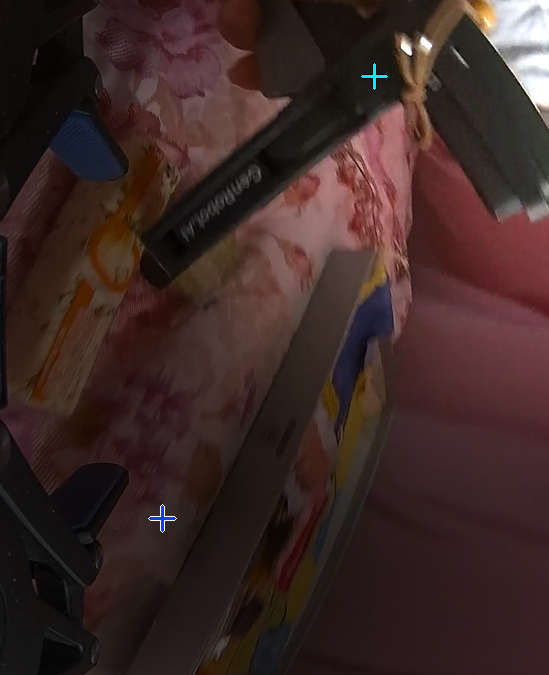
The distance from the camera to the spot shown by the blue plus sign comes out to 201 millimetres.
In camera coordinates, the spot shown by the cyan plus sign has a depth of 111 millimetres.
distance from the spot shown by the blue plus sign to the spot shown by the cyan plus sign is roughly 209 millimetres
